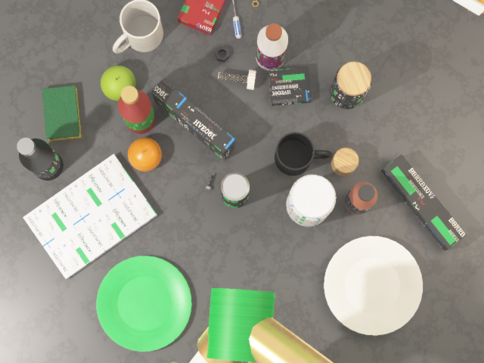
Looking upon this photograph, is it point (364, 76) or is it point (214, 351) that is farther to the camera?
point (364, 76)

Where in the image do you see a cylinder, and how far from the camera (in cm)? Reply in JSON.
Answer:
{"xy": [345, 162], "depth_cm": 205.1}

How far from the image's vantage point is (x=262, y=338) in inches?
65.88

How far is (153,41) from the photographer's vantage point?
81.67 inches

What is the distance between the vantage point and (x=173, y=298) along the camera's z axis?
2053mm

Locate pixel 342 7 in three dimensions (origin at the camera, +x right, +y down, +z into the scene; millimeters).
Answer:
(203, -350, 2140)

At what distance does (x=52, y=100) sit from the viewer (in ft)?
6.834

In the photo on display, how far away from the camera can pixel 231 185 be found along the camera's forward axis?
1955mm

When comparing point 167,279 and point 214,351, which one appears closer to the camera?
point 214,351

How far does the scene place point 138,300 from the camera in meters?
2.054

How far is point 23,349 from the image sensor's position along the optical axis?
204.4cm

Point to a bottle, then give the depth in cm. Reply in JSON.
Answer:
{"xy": [39, 158], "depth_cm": 192.3}

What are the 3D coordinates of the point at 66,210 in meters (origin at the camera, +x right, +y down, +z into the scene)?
(-0.340, 0.056, 2.059)

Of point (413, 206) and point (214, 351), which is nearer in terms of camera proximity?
point (214, 351)

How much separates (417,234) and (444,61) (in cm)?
35.0

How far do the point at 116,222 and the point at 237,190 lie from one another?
0.263 meters

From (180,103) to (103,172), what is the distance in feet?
0.683

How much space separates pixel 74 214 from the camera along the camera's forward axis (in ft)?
6.752

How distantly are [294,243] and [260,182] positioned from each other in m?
0.137
